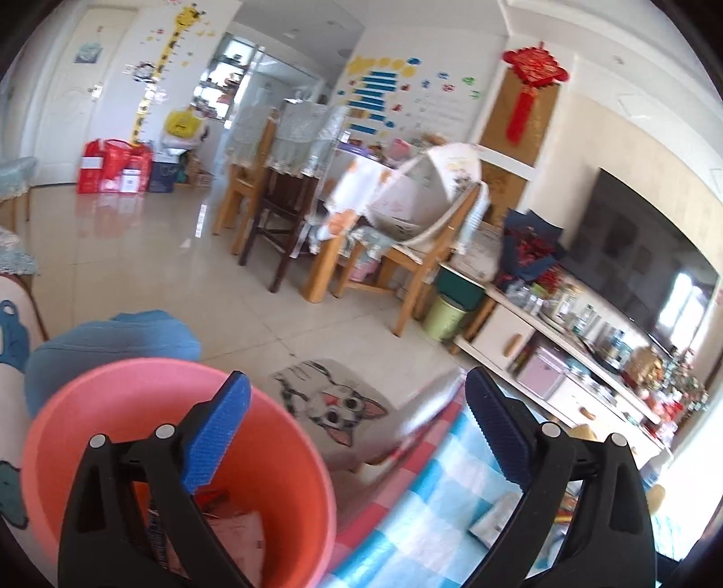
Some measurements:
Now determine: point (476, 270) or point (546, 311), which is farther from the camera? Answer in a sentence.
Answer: Seen from the camera, of point (476, 270) and point (546, 311) the further one is point (476, 270).
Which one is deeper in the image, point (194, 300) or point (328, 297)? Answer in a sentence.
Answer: Comparing how far point (328, 297) and point (194, 300) are from the camera, the farther is point (328, 297).
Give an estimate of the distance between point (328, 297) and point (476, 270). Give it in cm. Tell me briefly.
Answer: Straight-line distance, point (328, 297) to point (476, 270): 88 centimeters.
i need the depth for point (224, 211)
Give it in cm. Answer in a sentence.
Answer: Seen from the camera, point (224, 211) lies at a depth of 178 centimeters.
